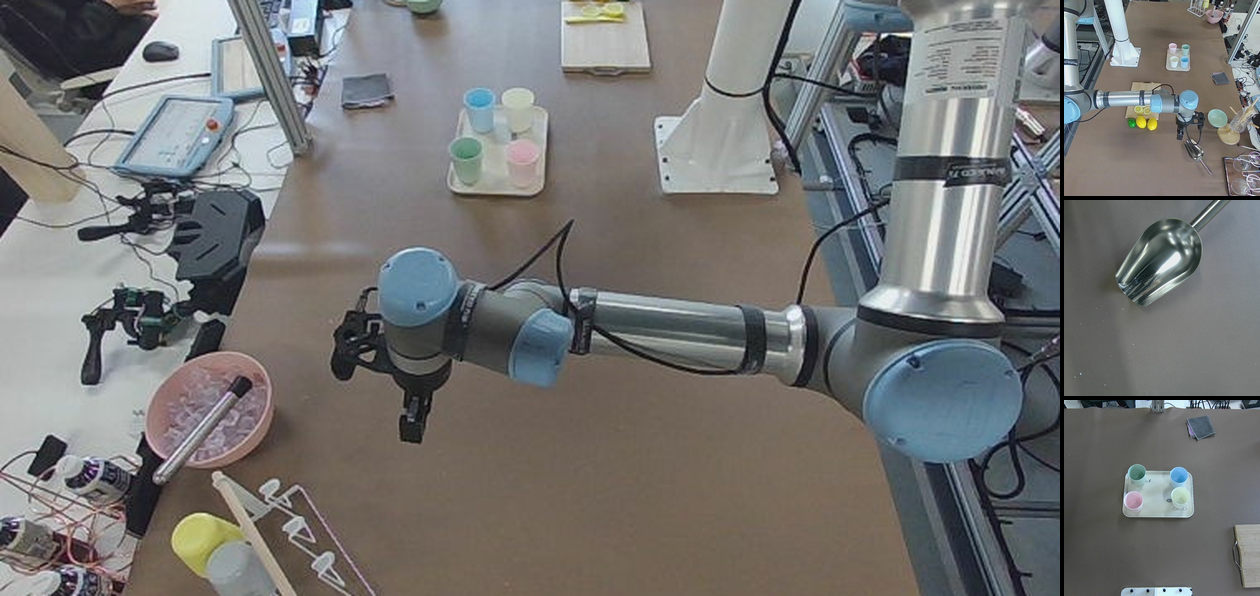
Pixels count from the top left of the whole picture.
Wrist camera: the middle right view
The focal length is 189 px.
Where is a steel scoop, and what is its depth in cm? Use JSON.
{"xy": [1161, 261], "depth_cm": 29.6}
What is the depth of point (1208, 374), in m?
0.332
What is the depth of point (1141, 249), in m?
0.292
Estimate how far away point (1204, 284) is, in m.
0.328
